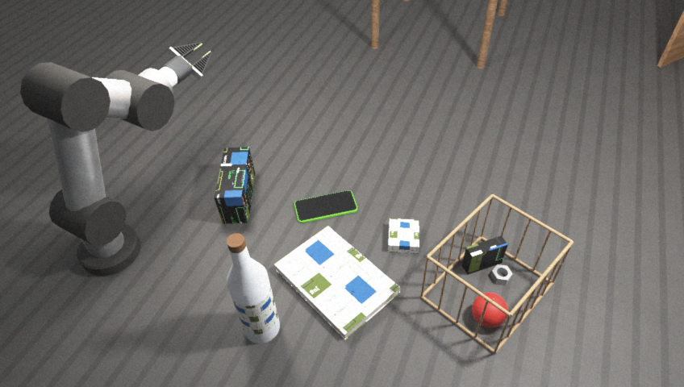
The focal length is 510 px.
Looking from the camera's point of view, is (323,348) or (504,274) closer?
(323,348)

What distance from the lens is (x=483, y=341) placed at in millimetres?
1036

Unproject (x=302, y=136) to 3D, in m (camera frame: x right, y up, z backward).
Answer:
(-0.118, 0.168, -1.495)

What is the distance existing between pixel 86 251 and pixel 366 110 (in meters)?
0.871

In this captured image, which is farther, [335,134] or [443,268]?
[335,134]

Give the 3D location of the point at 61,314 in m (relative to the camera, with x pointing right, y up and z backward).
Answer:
(-0.618, -0.266, -1.114)

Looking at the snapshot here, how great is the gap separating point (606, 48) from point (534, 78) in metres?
0.334

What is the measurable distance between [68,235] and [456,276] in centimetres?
95.7

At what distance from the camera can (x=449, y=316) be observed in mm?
1069

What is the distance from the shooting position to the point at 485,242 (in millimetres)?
1119

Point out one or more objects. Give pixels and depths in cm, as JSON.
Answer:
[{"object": "nut", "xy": [502, 270], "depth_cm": 114.0}, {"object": "book", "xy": [337, 281], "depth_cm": 111.8}, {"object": "box", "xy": [403, 235], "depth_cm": 119.5}]

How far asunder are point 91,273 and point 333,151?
0.693m

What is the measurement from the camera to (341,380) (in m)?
0.990

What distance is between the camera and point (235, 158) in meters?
1.296

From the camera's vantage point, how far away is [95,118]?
0.981m

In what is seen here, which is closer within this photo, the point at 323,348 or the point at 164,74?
the point at 323,348

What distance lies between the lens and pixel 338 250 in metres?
1.177

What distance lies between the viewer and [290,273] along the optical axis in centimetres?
113.7
